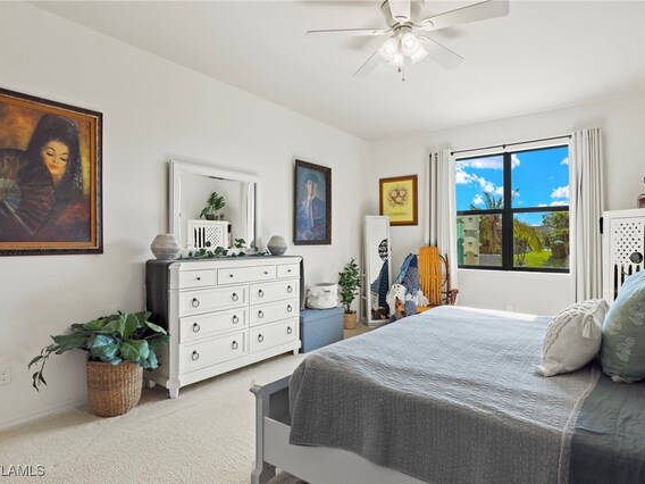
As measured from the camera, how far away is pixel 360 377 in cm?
154

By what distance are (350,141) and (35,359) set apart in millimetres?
4273

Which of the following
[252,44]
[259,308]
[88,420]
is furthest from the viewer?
[259,308]

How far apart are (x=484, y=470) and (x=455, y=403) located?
0.20 metres

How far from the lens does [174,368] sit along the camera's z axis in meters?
2.81

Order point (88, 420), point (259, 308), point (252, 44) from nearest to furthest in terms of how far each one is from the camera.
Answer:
point (88, 420) → point (252, 44) → point (259, 308)

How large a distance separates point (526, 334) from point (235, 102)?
323 cm

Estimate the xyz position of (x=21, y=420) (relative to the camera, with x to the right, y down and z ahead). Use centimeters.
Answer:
(-190, 113, 242)

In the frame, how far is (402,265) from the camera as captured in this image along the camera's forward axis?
5152 millimetres

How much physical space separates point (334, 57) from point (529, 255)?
130 inches

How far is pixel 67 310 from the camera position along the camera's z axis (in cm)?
264

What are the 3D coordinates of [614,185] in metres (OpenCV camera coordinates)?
(3.08, -0.59, 3.92)

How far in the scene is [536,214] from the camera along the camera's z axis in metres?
4.53

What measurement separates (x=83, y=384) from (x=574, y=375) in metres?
3.01

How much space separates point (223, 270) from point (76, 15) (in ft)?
6.66

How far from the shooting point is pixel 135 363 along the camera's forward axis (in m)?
2.52

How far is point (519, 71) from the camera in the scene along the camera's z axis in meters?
3.29

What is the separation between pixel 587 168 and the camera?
400cm

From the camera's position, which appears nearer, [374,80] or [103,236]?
[103,236]

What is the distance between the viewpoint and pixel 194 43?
2907 millimetres

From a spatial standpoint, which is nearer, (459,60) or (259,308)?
(459,60)

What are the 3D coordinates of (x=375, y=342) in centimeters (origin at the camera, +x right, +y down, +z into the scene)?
(27, 52, 194)
